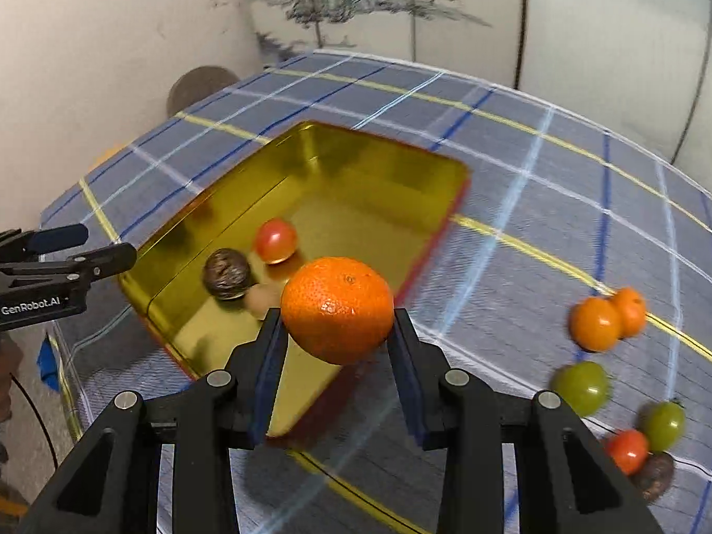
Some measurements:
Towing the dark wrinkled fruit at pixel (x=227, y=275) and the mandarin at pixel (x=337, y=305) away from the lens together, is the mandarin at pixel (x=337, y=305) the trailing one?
yes
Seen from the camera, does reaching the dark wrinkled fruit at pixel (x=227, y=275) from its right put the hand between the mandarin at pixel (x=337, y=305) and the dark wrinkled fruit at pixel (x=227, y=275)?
yes
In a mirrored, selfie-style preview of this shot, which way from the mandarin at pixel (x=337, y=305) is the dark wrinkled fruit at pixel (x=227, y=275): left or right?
right
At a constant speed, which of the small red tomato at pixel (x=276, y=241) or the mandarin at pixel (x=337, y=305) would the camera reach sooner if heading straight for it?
the mandarin
